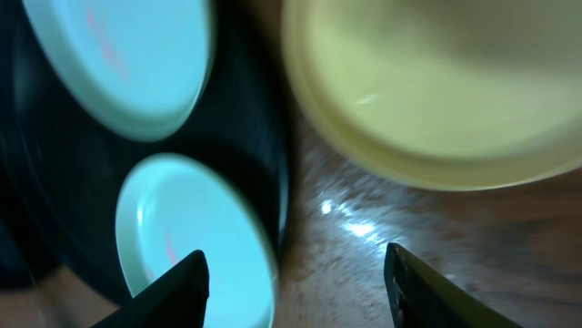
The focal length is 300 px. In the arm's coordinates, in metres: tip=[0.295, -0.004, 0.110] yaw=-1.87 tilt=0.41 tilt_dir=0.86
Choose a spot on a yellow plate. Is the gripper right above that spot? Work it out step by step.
Yellow plate: pixel (415, 51)
Where the gripper would land: (354, 170)
Gap right in the image ≈ 0.031 m
Gap up in the image ≈ 0.076 m
Image right, in the arm's axes = (cos(yaw), sin(yaw)) = (cos(-1.87), sin(-1.87)) = (-0.295, -0.956)
Image up, in the arm's axes = (-sin(yaw), cos(yaw)) = (0.956, -0.295)
Move = gap right * image right + gap up * image up = 0.031 * (-0.295, -0.956) + 0.076 * (0.956, -0.295) = (0.064, -0.052) m
New position = tip + move = (0.295, -0.004) + (0.064, -0.052) = (0.359, -0.056) m
Distance to move = sqrt(0.064^2 + (-0.052)^2) = 0.082 m
Lined up (within 0.02 m)? 0.082 >= 0.02, so no
